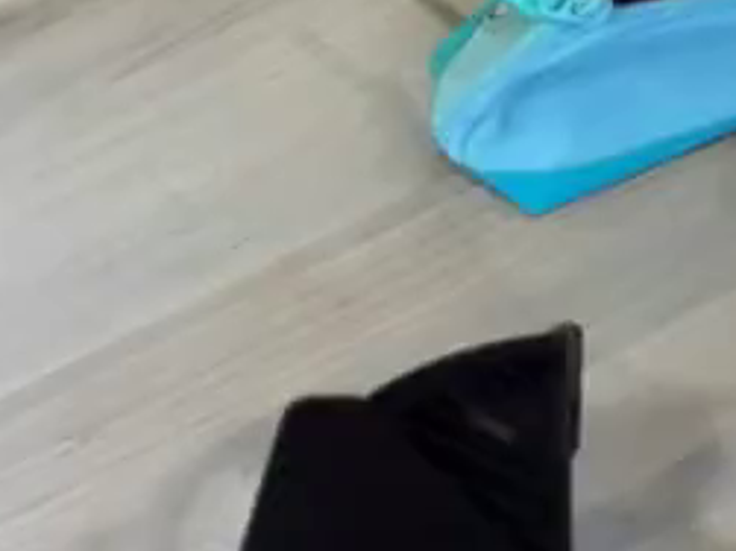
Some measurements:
Input: Distance of point [16, 394] from the lens? Report lengths in mm. Number only.
Output: 410
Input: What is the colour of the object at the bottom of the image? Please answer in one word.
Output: Black
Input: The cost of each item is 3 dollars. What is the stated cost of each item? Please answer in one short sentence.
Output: Each item costs 3 dollars.
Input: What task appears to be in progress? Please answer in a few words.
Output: Possibly reaching towards an item.
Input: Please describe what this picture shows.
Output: A black object, probably part of a gripper, extends over a pale wood-grain surface, with a blue and teal item near the top right corner.
Input: Depth of the wood-grain counter at pixel [36, 291] from the viewer? Report lengths in mm. Number only.
Output: 416
Input: distance camera point [561, 268]
Report lengths in mm. Number only.
Output: 402
